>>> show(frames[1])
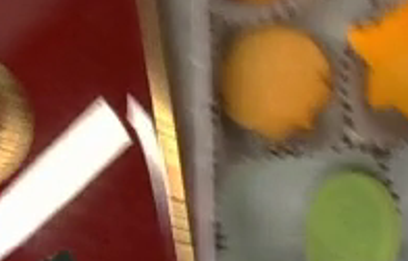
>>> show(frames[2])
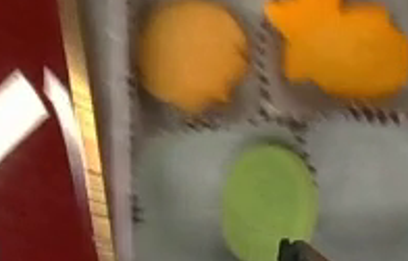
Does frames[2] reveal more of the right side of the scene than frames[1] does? yes
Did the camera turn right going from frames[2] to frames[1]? no
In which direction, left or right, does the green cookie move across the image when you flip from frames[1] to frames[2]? left
